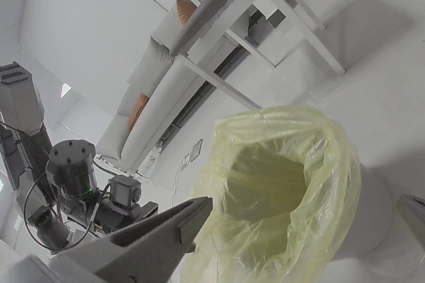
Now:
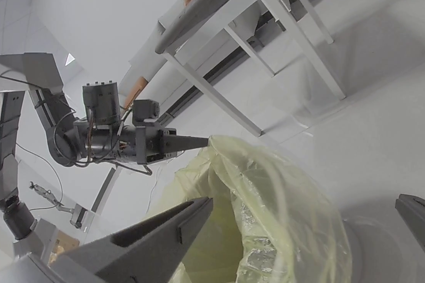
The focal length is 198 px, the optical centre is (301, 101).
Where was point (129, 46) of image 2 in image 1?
[124, 66]
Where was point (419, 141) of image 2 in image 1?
[414, 93]
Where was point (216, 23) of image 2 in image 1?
[224, 20]
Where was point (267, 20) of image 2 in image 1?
[256, 20]
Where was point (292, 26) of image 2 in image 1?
[291, 13]
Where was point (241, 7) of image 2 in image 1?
[245, 5]
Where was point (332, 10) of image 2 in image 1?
[319, 0]
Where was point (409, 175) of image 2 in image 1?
[411, 121]
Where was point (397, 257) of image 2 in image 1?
[415, 189]
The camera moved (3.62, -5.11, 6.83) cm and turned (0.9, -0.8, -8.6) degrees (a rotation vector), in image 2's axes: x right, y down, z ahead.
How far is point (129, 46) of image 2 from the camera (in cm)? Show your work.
Same point in image 1: (124, 66)
Lens distortion: too large to triangulate
Depth ~ 194.9 cm
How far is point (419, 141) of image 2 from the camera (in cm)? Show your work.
Same point in image 1: (414, 93)
Lens distortion: too large to triangulate
Depth ~ 35.4 cm
